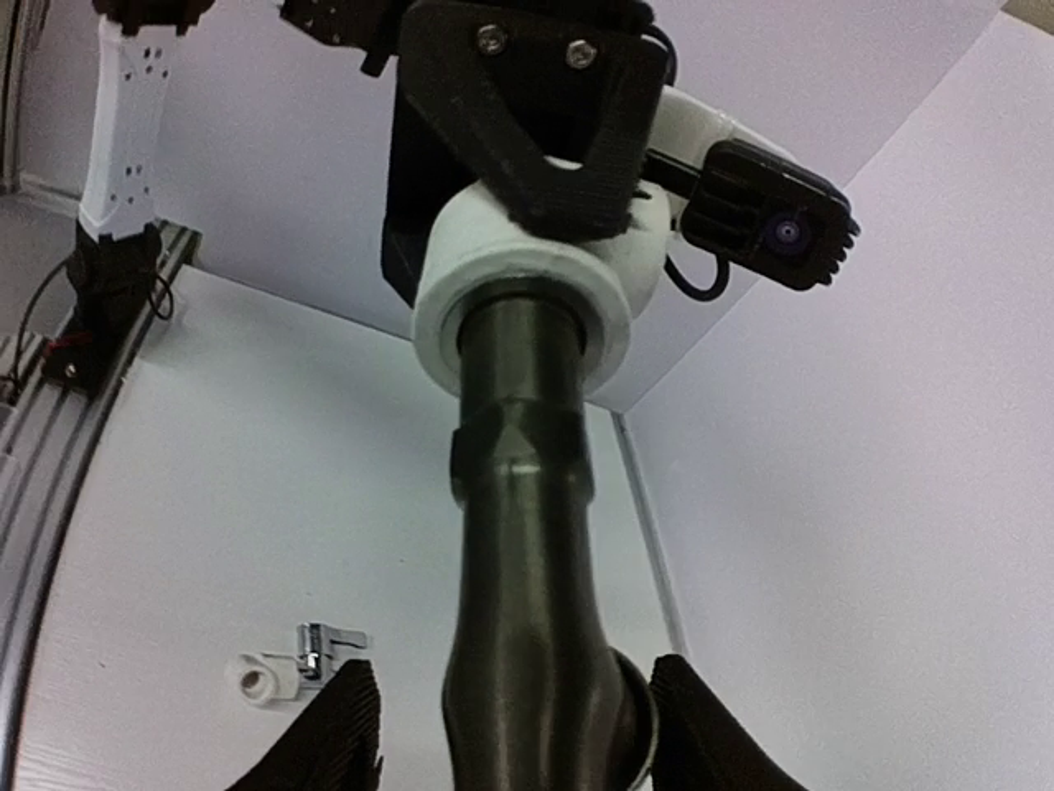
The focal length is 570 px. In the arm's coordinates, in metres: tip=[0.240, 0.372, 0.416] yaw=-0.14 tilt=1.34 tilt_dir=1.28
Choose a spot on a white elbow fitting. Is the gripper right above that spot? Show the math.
White elbow fitting: pixel (531, 289)
Going straight down, the gripper lands: below the picture
Offset right in the picture ≈ -0.029 m
Offset up in the picture ≈ 0.040 m
Picture right, in the arm's axes = (cos(yaw), sin(yaw)) = (cos(-0.14), sin(-0.14)) = (0.990, -0.140)
Picture up, in the arm's axes = (-sin(yaw), cos(yaw)) = (0.140, 0.990)
Move = offset right * picture right + offset up * picture up = -0.029 * (0.990, -0.140) + 0.040 * (0.140, 0.990) = (-0.023, 0.044) m
Goal = tip + move = (0.240, 0.372) + (-0.023, 0.044) = (0.217, 0.416) m
Length of the move = sqrt((-0.023)^2 + 0.044^2) = 0.050 m
Lined up (within 0.02 m)? 0.050 >= 0.02, so no
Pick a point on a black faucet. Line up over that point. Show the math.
Black faucet: pixel (519, 577)
Going straight down, the gripper lands: below the picture
Offset right in the picture ≈ -0.027 m
Offset up in the picture ≈ -0.004 m
Picture right, in the arm's axes = (cos(yaw), sin(yaw)) = (cos(-0.14), sin(-0.14)) = (0.990, -0.140)
Picture up, in the arm's axes = (-sin(yaw), cos(yaw)) = (0.140, 0.990)
Move = offset right * picture right + offset up * picture up = -0.027 * (0.990, -0.140) + (-0.004) * (0.140, 0.990) = (-0.027, 0.000) m
Goal = tip + move = (0.240, 0.372) + (-0.027, 0.000) = (0.213, 0.372) m
Length of the move = sqrt((-0.027)^2 + 0.000^2) = 0.027 m
Lined up to begin with (within 0.02 m)? 0.027 >= 0.02, so no
